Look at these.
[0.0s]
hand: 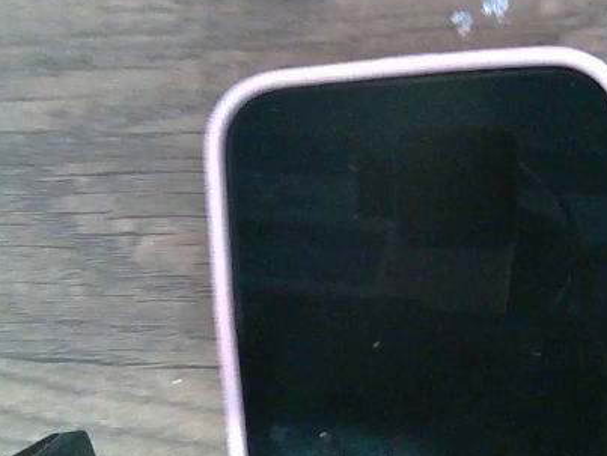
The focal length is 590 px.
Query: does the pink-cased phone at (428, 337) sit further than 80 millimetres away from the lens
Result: yep
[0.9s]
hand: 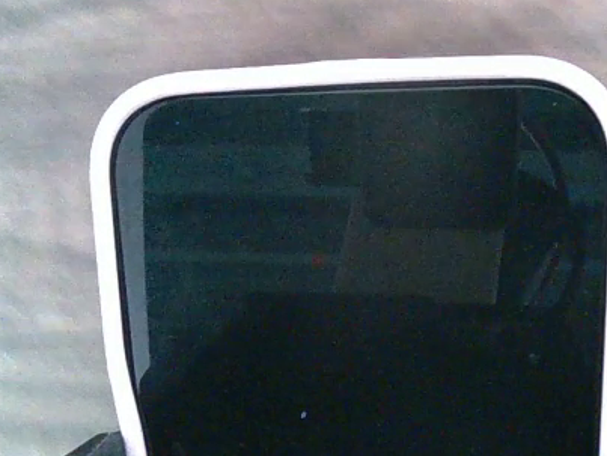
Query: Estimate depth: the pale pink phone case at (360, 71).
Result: 81 millimetres, roughly.
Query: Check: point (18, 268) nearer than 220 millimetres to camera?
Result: yep
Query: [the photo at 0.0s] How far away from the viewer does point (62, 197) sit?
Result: I'd estimate 132 millimetres.
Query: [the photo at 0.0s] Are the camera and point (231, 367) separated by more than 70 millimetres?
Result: yep
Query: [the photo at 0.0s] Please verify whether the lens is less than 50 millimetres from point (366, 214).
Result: nope
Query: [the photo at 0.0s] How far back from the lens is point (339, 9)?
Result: Approximately 115 millimetres.
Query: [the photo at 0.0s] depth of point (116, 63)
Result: Maybe 127 millimetres.
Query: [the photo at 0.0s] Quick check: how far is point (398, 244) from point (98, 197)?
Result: Best guess: 66 millimetres.
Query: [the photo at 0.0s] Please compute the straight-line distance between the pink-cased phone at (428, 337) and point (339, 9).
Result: I'd say 65 millimetres.
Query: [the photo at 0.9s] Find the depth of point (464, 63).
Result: I'd estimate 78 millimetres.
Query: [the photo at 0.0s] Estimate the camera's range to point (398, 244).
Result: Maybe 105 millimetres.
